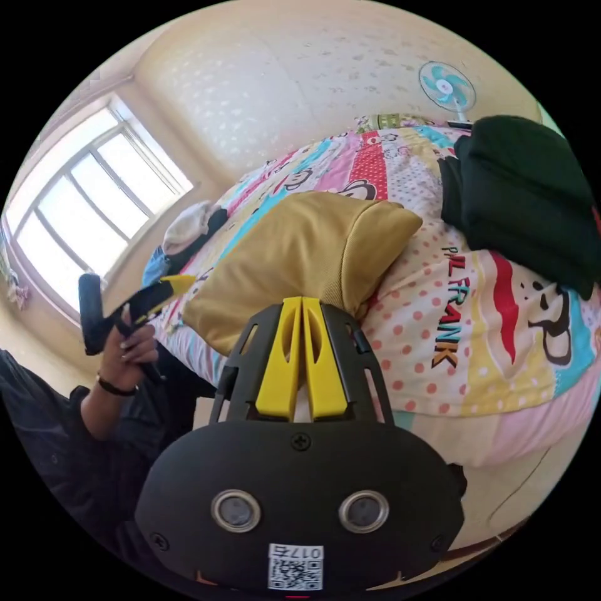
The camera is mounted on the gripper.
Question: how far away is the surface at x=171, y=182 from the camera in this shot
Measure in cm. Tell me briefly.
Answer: The camera is 145.2 cm from the surface at x=171, y=182.

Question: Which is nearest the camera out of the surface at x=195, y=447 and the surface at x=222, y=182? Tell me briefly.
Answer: Going with the surface at x=195, y=447.

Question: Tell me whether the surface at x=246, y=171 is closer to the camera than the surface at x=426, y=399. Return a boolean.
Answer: false

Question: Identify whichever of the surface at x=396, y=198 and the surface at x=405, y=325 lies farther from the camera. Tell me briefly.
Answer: The surface at x=396, y=198 is deeper.

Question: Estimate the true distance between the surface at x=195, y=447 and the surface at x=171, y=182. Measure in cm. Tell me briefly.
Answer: The distance is about 258.8 cm.

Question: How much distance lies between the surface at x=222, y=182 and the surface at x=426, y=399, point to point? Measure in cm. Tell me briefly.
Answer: My estimate is 260.0 cm.

